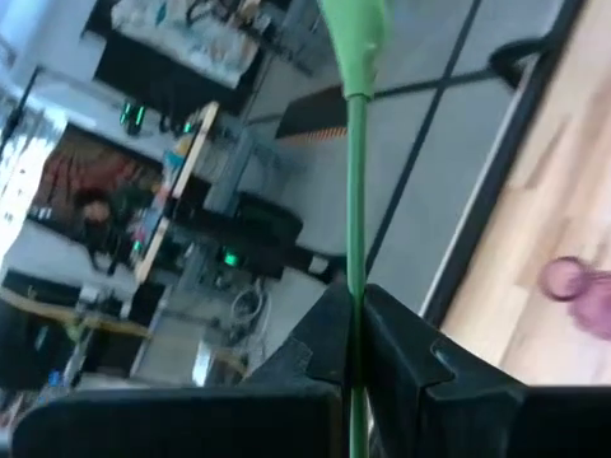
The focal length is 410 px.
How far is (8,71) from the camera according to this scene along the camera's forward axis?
132.92 inches

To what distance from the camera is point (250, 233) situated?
194.5 cm

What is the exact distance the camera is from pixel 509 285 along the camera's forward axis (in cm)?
47.4

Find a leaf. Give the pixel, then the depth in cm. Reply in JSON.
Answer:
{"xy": [359, 31], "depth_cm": 10.8}

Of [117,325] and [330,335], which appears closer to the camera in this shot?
[330,335]

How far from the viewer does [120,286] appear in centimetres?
328.0

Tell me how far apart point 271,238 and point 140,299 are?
1.775 m

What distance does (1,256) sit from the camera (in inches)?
125.84

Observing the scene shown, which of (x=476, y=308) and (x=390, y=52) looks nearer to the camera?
(x=476, y=308)

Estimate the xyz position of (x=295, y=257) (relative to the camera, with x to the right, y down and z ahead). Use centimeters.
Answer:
(-4.6, 14.5, 209.4)

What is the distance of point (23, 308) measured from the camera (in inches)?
99.08

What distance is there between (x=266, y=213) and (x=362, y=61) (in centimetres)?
273.9

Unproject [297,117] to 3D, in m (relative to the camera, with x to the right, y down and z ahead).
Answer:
(-0.072, -1.018, 3.785)

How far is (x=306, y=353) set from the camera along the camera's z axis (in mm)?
68

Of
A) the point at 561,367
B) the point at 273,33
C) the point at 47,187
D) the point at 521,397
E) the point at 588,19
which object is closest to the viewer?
the point at 521,397

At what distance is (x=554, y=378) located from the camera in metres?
0.396

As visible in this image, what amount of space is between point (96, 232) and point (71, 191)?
0.361 m

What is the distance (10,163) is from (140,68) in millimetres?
1748
